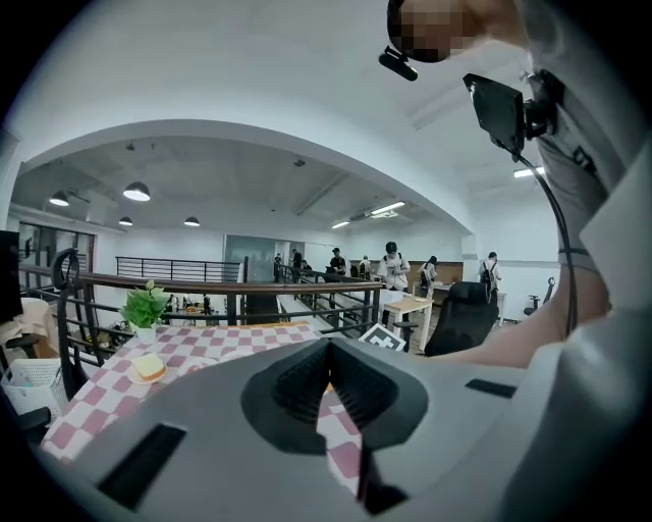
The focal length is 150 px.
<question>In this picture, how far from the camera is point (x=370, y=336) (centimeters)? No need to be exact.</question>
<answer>23 cm</answer>
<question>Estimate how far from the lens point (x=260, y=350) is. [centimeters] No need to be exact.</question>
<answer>61 cm</answer>
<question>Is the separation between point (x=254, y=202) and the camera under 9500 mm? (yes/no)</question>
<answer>yes</answer>
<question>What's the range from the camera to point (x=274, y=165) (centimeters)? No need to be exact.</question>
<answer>338 cm</answer>
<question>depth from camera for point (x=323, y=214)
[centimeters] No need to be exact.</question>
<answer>649 cm</answer>
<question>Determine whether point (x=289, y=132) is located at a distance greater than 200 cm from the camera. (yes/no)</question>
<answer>no</answer>
